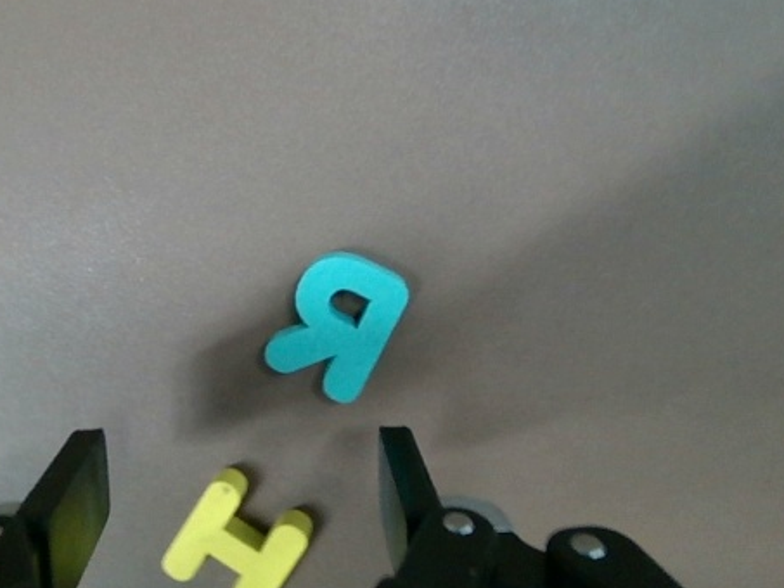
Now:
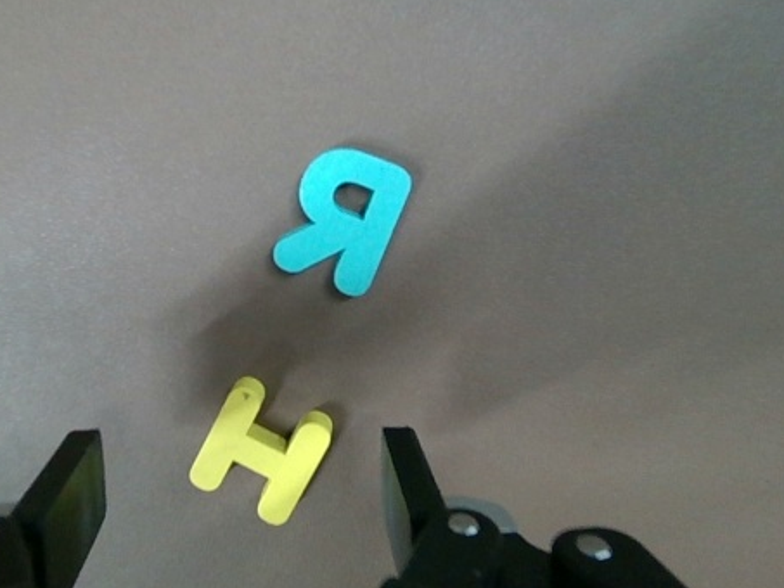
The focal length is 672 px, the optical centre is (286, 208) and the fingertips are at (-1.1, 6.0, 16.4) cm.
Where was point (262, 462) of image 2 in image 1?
[236, 558]
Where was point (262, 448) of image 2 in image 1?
[237, 544]
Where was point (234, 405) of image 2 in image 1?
[213, 498]
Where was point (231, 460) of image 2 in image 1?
[205, 553]
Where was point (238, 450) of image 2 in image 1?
[214, 543]
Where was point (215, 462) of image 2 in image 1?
[190, 553]
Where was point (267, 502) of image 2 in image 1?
out of view
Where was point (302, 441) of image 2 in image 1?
[278, 542]
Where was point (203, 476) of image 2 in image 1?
[176, 566]
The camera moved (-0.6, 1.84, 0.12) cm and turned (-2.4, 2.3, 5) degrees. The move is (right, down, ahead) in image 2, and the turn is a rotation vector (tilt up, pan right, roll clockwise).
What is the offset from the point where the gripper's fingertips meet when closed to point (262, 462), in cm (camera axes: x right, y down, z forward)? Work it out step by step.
In image 1: (236, 558)
Lens distortion: small
Corrected for the turn = (236, 558) rotated by (2.4, -2.3, -5) degrees = (239, 528)
Parallax in y = 528 - 462 = 66 px
Pixels from centre = 528 - 208 = 320 px
Depth = (focal length * move down - pixels from centre * move ahead) / parallax = (672 * 1.84 - 320 * 0.12) / 66 = (1236.48 - 38.4) / 66 = 1198.08 / 66 = 18.2 cm
Right of the camera = (x - centre x) * depth / focal length = (262 - 286) * 18.2 / 672 = -0.6 cm
Down from the camera = (y - centre y) * depth / focal length = (462 - 208) * 18.2 / 672 = 6.9 cm
From the fingertips = (right, down, depth) - fingertips = (-0.6, 6.9, 18.2) - (-1.1, 6.0, 16.4) = (0.5, 0.9, 1.8) cm
Between the fingers? no
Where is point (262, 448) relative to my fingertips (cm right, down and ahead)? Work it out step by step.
In image 1: (237, 544)
Lens distortion: small
Corrected for the turn = (237, 544) rotated by (2.4, -2.3, -5) degrees = (239, 515)
Parallax in y = 515 - 448 = 67 px
Pixels from centre = 515 - 208 = 307 px
Depth = (focal length * move down - pixels from centre * move ahead) / parallax = (672 * 1.84 - 307 * 0.12) / 67 = (1236.48 - 36.84) / 67 = 1199.64 / 67 = 17.9 cm
Right of the camera = (x - centre x) * depth / focal length = (262 - 286) * 17.9 / 672 = -0.6 cm
Down from the camera = (y - centre y) * depth / focal length = (448 - 208) * 17.9 / 672 = 6.4 cm
From the fingertips = (right, down, depth) - fingertips = (-0.6, 6.4, 17.9) - (-1.1, 6.0, 16.4) = (0.5, 0.4, 1.5) cm
Between the fingers? maybe
